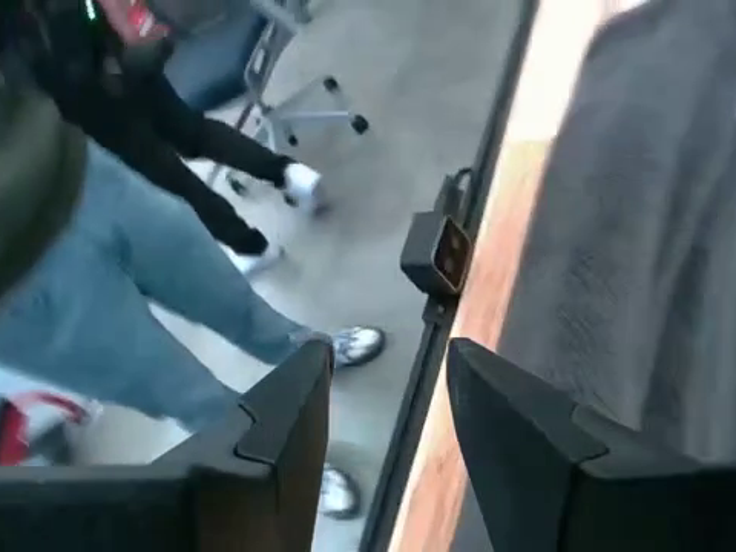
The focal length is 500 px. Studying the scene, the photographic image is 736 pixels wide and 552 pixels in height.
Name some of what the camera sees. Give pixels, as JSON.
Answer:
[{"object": "towel", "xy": [686, 230]}]

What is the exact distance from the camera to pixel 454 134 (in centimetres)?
162.3

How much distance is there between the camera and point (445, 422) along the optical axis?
31.4 cm

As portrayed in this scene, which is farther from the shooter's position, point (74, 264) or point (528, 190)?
point (74, 264)

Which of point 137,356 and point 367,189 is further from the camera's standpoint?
point 367,189

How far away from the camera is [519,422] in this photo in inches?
2.85

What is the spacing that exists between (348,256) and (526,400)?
150.9 centimetres

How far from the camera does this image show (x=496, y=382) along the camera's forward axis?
0.270ft

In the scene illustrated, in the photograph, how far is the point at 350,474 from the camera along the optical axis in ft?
3.928

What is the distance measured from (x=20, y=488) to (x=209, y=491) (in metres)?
0.013

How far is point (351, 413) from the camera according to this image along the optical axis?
4.208 ft

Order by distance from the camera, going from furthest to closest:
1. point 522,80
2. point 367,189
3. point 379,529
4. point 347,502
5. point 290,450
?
point 367,189 → point 347,502 → point 522,80 → point 379,529 → point 290,450

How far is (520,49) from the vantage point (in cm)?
45.8

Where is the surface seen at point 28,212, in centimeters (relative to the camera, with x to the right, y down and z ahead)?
(-39.3, -7.4, 55.5)

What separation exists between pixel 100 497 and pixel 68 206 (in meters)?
0.682

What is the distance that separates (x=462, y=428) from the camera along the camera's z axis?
0.315 feet

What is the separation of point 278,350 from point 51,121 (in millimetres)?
697

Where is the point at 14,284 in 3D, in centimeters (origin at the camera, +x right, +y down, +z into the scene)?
(-41.5, 1.0, 56.1)
